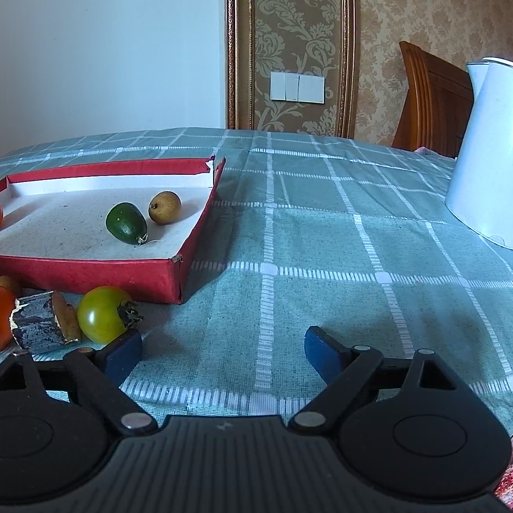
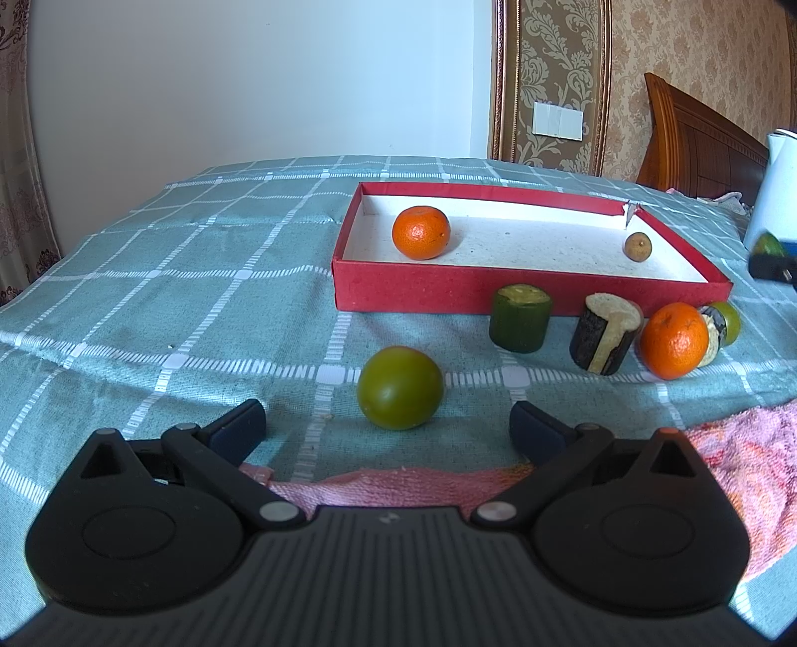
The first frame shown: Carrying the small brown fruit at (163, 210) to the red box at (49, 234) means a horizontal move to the left in the frame.
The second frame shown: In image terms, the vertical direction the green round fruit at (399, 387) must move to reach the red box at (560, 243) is up.
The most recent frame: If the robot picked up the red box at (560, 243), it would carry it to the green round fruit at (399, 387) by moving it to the left in the frame.
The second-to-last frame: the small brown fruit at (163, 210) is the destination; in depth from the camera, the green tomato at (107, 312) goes farther
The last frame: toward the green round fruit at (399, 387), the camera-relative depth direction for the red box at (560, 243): closer
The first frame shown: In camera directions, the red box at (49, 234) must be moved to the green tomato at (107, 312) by 0.112m right, 0.055m down and 0.112m back.
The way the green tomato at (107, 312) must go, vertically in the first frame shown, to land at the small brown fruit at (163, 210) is up.
